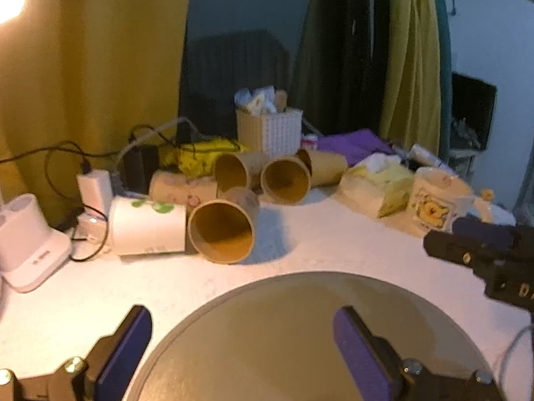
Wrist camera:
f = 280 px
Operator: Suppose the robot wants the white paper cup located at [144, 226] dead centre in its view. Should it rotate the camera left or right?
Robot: Left.
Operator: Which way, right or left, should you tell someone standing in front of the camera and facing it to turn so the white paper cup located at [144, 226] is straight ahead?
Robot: Right.
